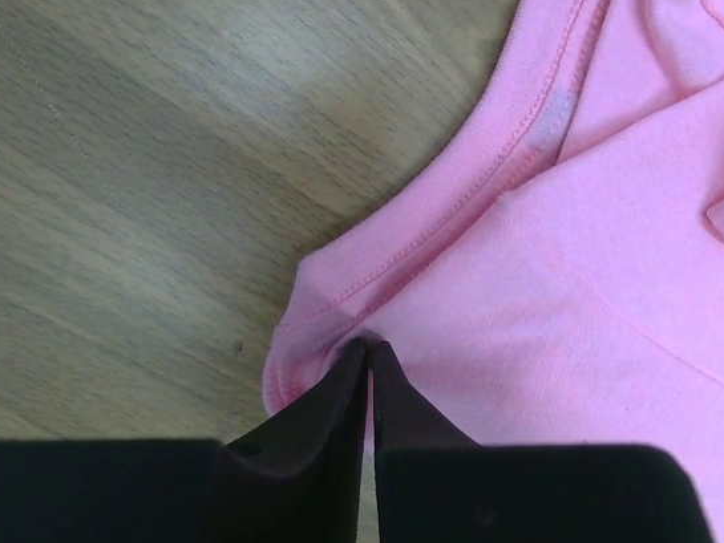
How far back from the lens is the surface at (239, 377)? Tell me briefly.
From the viewpoint of this photo, the surface at (239, 377) is 15.3 cm away.

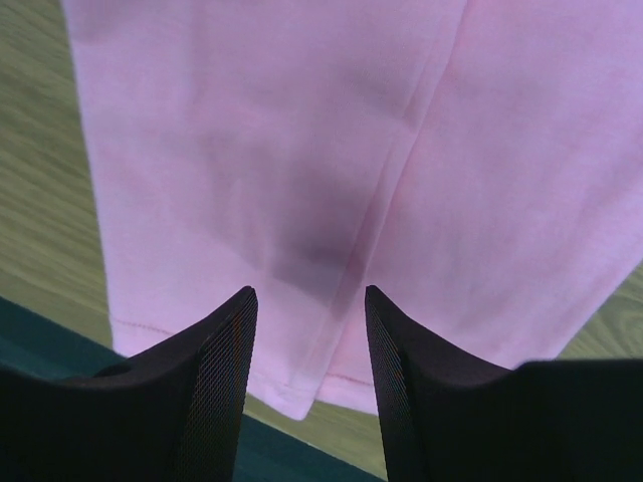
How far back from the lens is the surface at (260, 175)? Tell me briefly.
From the viewpoint of this photo, the surface at (260, 175) is 14.7 cm away.

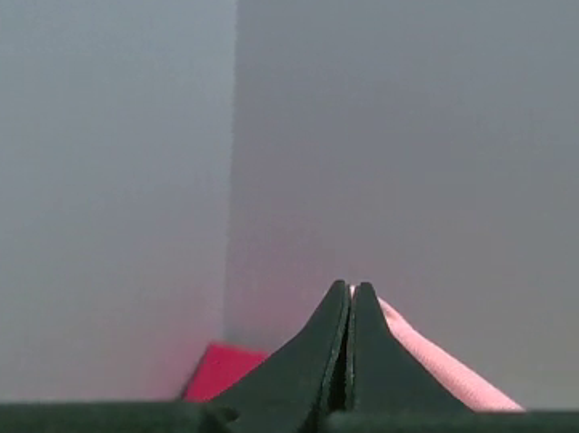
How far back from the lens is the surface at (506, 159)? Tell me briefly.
From the viewpoint of this photo, the surface at (506, 159) is 62.5 cm away.

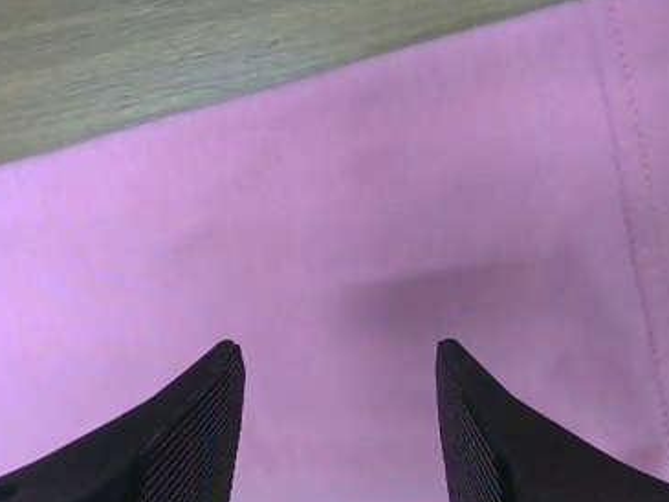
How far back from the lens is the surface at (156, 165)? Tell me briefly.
From the viewpoint of this photo, the surface at (156, 165) is 19.3 cm away.

